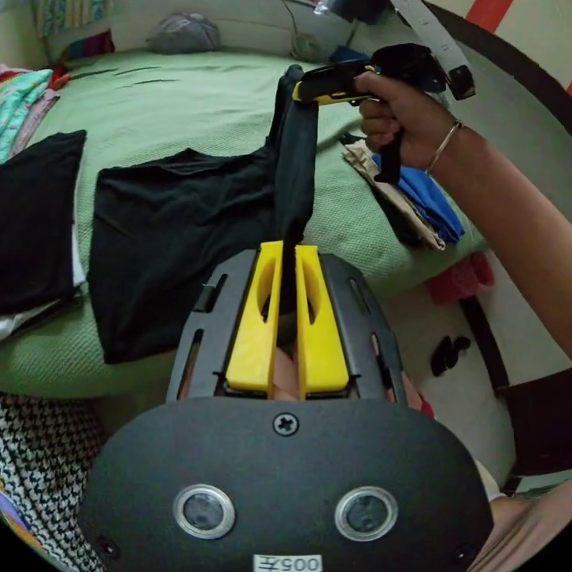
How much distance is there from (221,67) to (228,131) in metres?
0.891

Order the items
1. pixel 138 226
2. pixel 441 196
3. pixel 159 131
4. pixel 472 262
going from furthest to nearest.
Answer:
pixel 472 262, pixel 441 196, pixel 159 131, pixel 138 226

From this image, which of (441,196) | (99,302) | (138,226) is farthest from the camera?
(441,196)

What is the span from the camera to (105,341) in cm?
33.9

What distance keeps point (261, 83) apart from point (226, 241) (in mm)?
1077

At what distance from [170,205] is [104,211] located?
0.163 meters

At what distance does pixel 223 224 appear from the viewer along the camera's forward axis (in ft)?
1.593

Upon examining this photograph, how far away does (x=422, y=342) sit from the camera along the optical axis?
1359 millimetres

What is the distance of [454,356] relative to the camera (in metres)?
1.324

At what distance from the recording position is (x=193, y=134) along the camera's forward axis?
557 millimetres

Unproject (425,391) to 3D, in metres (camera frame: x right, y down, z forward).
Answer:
(0.935, 0.746, 1.245)

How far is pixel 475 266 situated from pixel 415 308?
22.33 inches

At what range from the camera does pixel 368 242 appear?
57.7cm

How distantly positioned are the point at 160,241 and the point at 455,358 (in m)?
1.901

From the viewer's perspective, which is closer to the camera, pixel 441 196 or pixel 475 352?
pixel 441 196

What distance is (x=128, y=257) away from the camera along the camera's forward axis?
0.395 m

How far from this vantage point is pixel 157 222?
436 millimetres

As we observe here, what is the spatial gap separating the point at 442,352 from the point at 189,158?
1.838 m

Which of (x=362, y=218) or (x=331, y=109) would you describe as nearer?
(x=362, y=218)

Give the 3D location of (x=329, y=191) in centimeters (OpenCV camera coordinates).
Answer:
(13.2, -28.4, 61.7)

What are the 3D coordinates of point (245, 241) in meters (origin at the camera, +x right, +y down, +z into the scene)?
(-0.092, -0.098, 0.481)

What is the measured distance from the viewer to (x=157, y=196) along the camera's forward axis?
1.469 feet

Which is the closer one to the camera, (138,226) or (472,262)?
(138,226)
